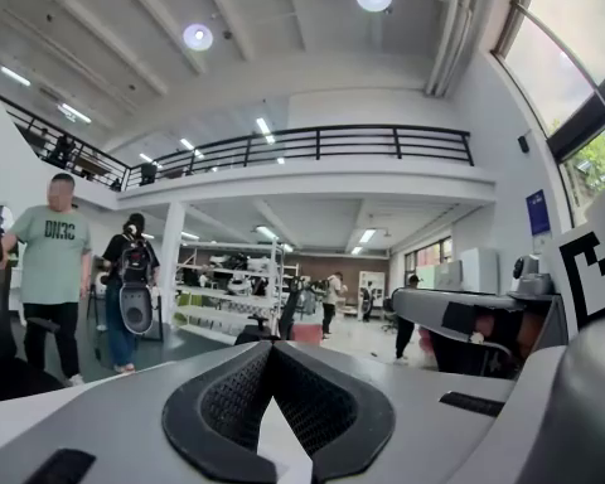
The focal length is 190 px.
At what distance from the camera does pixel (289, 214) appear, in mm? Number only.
4382
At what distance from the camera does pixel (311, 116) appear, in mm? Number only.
3315
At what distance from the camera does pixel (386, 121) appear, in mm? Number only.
3048
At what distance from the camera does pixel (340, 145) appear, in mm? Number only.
3032
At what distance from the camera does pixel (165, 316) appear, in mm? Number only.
2834
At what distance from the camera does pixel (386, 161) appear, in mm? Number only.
2570
